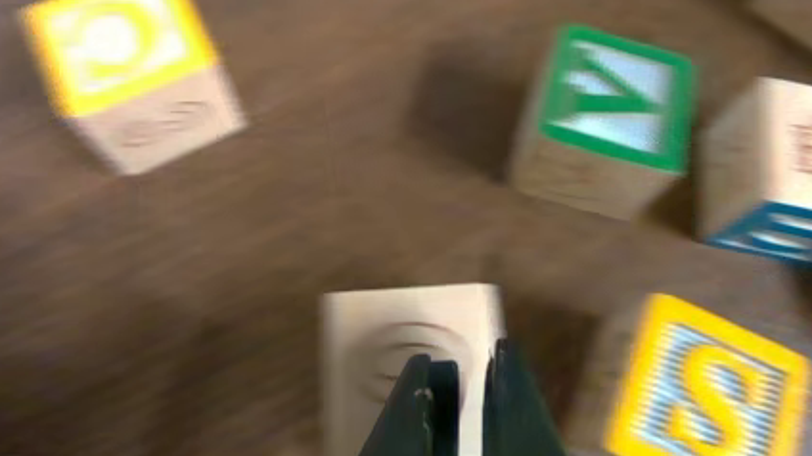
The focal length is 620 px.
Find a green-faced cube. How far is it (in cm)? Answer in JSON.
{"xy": [602, 146], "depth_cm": 12.8}
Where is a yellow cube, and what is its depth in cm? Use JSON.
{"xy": [125, 52], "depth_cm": 12.7}
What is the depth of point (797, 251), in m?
0.145
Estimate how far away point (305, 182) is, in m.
0.152
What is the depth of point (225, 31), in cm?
16.8
